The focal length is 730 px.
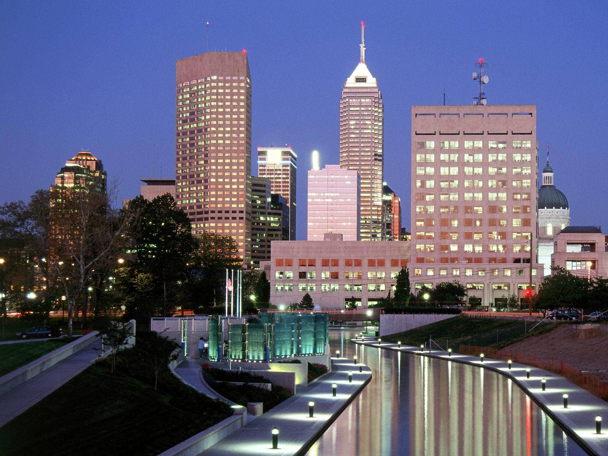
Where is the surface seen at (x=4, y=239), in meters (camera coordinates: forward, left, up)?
(70.62, 28.94, -1.16)

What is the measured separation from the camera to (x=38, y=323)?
68312 mm

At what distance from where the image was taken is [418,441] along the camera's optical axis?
28.3 metres

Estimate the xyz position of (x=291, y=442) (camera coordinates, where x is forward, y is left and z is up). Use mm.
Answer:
(26422, 460, -7751)

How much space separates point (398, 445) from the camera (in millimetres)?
27547

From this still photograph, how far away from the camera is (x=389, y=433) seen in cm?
2995

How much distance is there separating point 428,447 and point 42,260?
46.7 metres

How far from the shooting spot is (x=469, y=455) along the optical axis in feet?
83.9

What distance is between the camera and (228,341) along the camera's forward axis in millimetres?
48281

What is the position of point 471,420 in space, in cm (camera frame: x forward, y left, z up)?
(3297, -753, -870)

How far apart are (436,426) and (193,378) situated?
13.4 metres

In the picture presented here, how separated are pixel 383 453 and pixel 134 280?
55.4 m

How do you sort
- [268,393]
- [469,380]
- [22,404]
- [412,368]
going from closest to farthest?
1. [22,404]
2. [268,393]
3. [469,380]
4. [412,368]

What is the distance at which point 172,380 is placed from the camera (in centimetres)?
3550

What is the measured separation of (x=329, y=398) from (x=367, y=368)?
19.0 m

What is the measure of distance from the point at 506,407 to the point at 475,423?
18.4 ft

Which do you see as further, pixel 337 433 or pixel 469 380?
pixel 469 380

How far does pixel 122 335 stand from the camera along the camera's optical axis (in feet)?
115

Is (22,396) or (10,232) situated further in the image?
(10,232)

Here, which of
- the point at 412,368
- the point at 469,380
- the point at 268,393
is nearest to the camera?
the point at 268,393

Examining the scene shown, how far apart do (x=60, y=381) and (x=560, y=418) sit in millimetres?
21412

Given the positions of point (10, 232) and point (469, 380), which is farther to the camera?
point (10, 232)

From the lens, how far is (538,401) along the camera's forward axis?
37781mm
